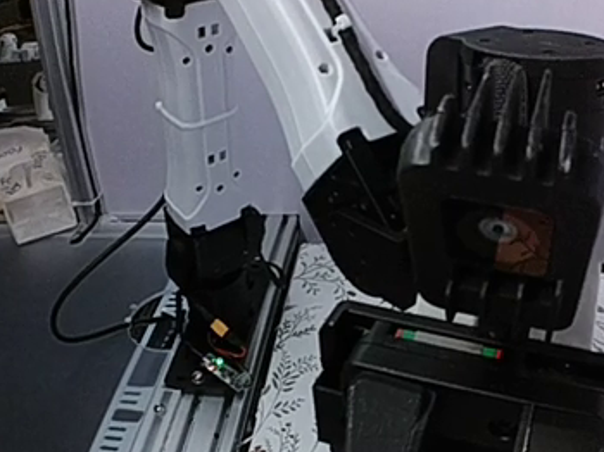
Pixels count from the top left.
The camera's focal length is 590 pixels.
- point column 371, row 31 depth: 64.0 centimetres
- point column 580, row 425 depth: 11.9 centimetres
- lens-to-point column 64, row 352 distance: 58.3 centimetres
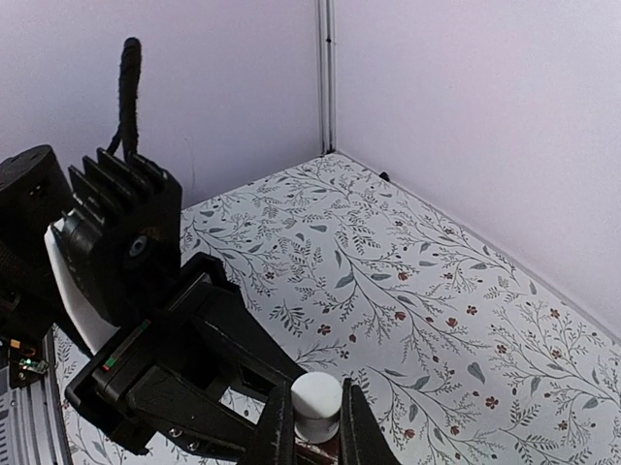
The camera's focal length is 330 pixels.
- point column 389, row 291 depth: 46.6 centimetres
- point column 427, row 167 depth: 61.9 centimetres
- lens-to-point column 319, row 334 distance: 41.6 centimetres
